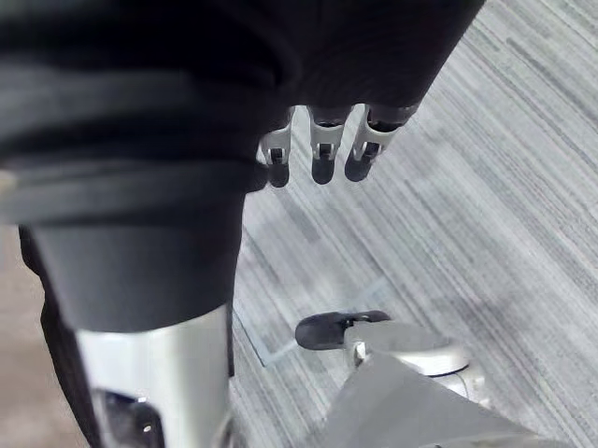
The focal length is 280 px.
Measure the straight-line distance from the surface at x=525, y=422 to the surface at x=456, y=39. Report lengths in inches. 24.8
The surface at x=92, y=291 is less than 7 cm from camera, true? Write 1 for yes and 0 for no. 1
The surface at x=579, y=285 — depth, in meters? 0.472
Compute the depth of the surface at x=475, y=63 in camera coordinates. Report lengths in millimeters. 570
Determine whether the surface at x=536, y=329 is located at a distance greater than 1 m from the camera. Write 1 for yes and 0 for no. 0
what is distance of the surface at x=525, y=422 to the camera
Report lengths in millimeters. 459
